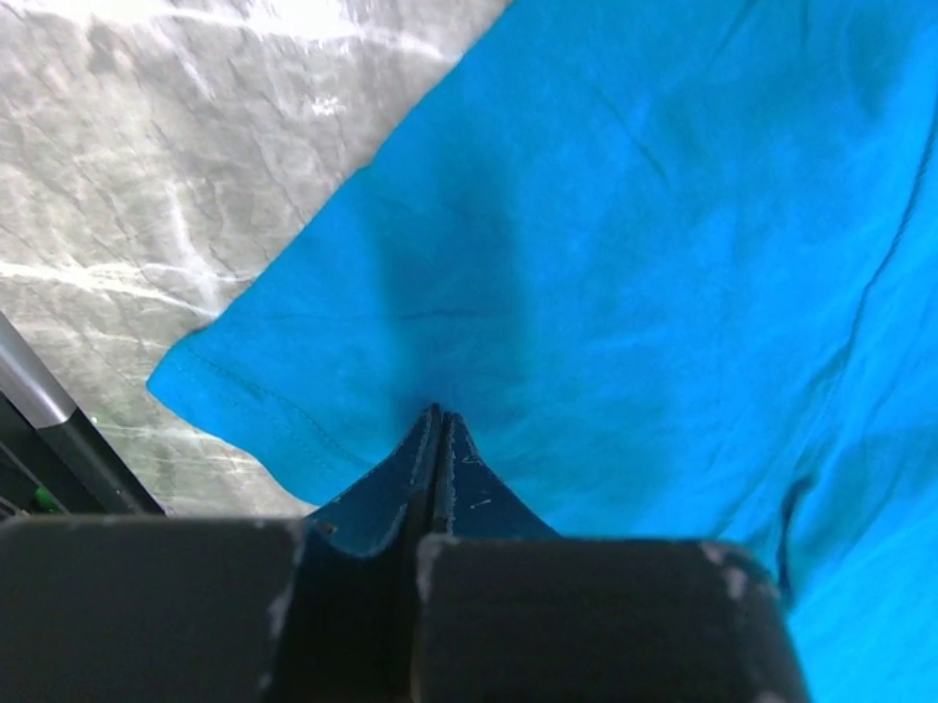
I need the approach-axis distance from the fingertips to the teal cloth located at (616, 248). I'd say 1.9 cm.
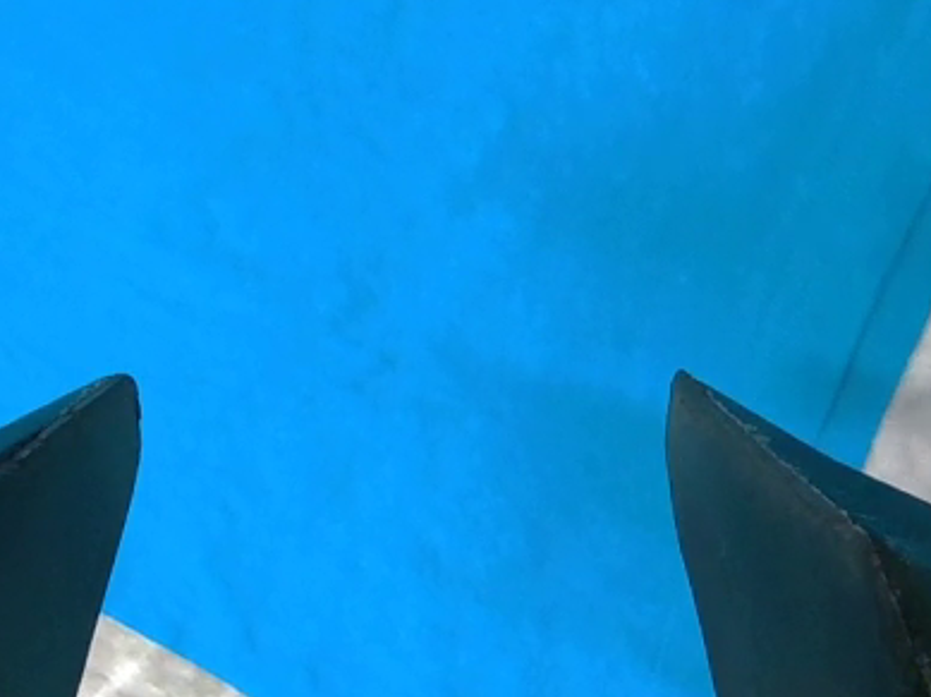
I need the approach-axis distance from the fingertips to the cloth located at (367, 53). I'd say 12.0 cm.
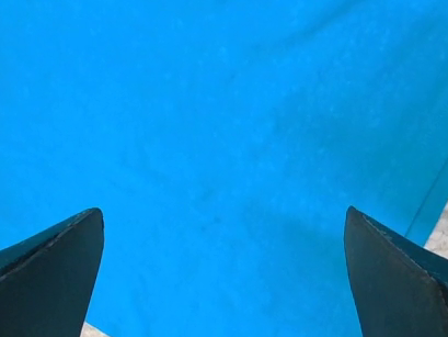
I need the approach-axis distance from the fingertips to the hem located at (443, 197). I'd say 6.1 cm.
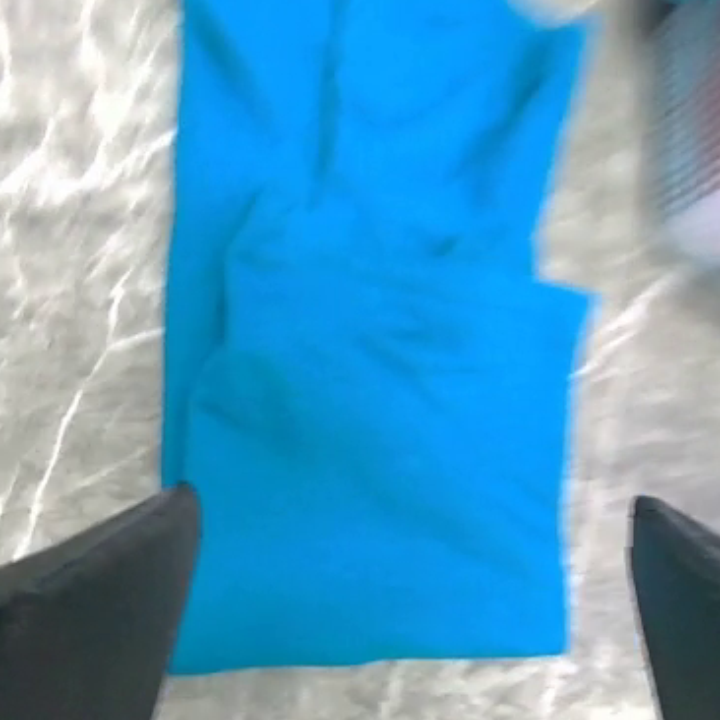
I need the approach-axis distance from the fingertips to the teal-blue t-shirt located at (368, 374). I'd say 16.3 cm.
